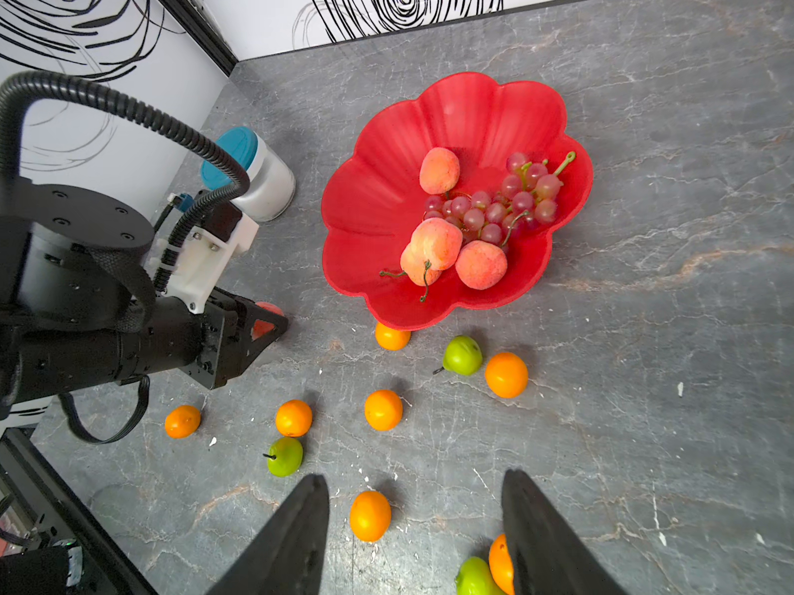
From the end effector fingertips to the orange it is 191 mm.
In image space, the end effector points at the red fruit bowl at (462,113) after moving up.
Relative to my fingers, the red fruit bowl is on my right.
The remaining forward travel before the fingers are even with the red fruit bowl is 333 mm.
